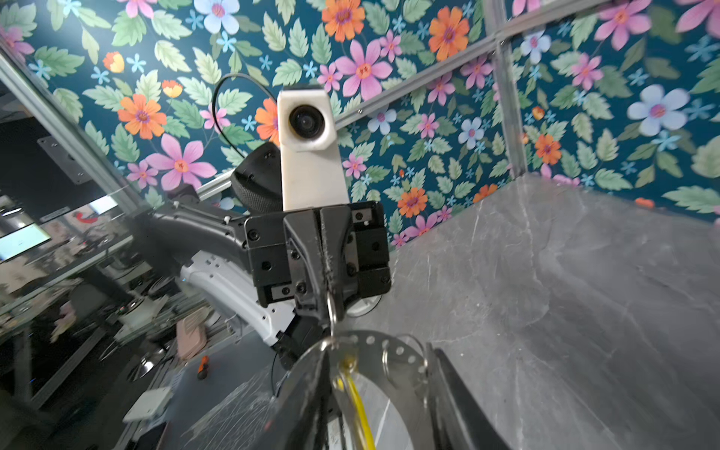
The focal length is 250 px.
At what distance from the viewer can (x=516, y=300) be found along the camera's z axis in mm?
483

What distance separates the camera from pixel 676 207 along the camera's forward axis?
500mm

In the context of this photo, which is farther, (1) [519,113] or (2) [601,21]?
(1) [519,113]

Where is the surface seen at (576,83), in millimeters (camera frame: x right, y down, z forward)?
(452, -287, 578)

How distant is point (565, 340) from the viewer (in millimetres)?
397

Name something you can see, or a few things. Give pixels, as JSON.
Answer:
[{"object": "yellow tag", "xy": [356, 405]}, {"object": "small silver ring", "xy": [330, 308]}]

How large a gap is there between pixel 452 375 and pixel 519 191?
0.792m

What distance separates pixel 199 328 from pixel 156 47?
73.0 cm

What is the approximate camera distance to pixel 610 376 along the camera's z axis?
13.39 inches

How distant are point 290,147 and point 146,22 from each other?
643 mm

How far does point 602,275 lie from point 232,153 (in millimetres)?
830

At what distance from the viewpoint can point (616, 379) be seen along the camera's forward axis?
0.335 m

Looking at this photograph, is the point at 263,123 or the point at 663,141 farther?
the point at 263,123

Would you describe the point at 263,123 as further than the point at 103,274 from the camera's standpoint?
No

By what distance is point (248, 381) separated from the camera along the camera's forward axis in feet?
1.907

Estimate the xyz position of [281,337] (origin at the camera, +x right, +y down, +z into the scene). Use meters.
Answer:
(-0.162, 0.190, 0.424)

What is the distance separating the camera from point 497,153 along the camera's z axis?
843 millimetres

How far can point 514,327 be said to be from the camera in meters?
0.444
